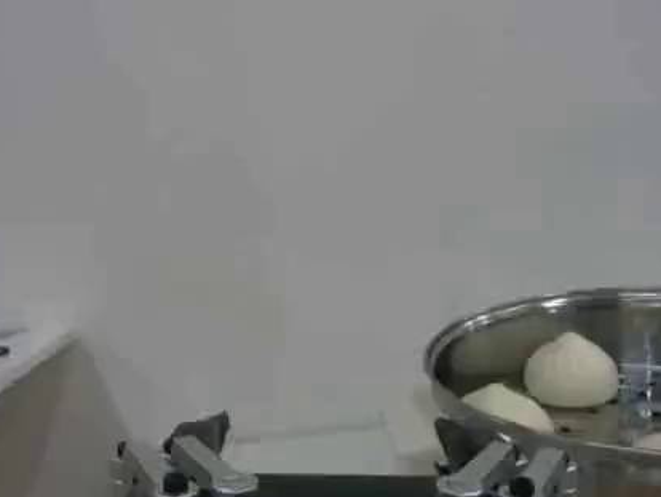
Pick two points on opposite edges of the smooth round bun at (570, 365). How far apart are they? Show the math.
Physical size ~ 6.2 cm
Opposite edges: (570, 333), (570, 406)
Apparent size = 406 - 333 = 73 px
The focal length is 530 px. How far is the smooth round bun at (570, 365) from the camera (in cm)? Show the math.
Depth = focal length * physical size / apparent size = 530 * 6.2 / 73 = 45.0 cm
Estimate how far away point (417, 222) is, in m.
0.710
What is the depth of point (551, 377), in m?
0.439
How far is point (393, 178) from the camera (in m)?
0.698
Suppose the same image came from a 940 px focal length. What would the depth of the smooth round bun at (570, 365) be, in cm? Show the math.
Depth = focal length * physical size / apparent size = 940 * 6.2 / 73 = 79.8 cm
